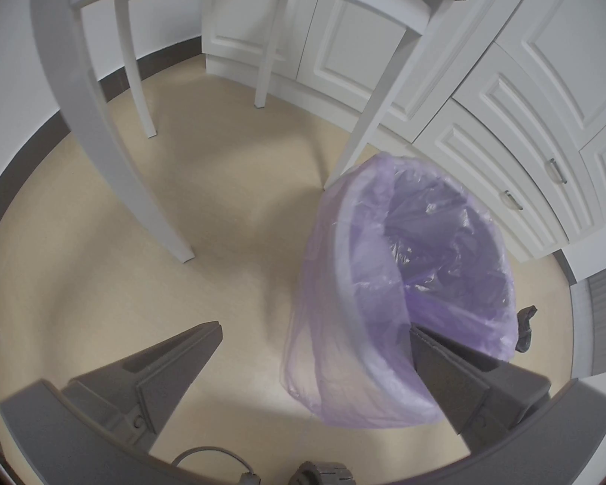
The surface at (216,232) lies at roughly 0.347 metres from the camera.
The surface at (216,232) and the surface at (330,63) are 0.520 metres apart.
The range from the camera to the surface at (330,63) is 0.396 metres.
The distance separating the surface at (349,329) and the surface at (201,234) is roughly 0.327 metres.
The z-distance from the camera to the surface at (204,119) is 0.450 metres.
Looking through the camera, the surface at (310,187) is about 0.438 metres away.
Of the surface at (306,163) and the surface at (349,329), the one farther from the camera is the surface at (306,163).
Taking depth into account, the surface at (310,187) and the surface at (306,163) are 0.079 metres apart.
